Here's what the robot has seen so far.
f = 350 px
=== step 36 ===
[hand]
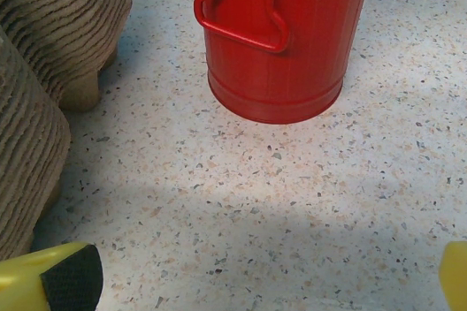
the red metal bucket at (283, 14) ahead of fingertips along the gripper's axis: 9 centimeters
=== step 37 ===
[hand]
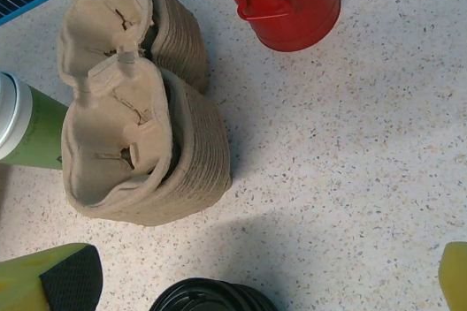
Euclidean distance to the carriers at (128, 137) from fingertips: 23 centimeters
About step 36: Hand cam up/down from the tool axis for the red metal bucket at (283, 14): up
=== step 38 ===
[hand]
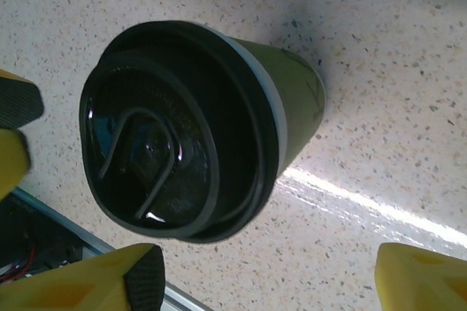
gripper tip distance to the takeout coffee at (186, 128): 5 centimeters
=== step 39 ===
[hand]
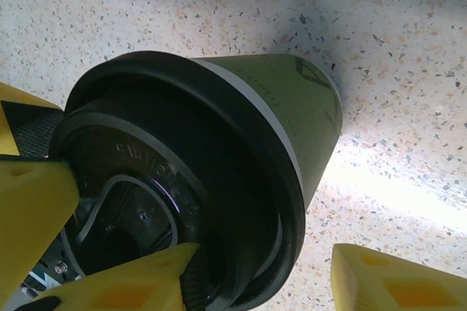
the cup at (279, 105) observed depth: 11 centimeters
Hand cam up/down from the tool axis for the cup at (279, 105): up
